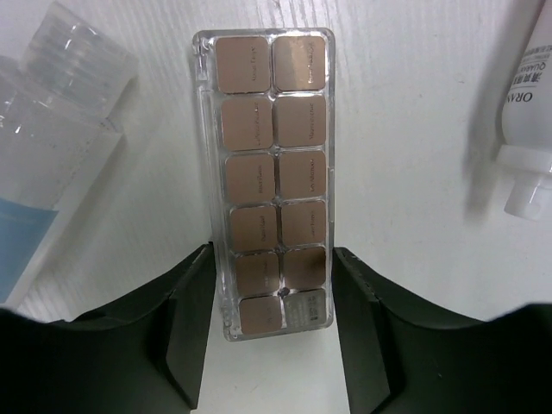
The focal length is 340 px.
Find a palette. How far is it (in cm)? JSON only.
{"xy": [265, 81], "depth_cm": 12.1}
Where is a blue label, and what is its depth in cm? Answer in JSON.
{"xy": [23, 224], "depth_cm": 10.0}
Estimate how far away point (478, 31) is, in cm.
14.0
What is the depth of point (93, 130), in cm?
10.4
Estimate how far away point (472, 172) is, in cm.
16.0
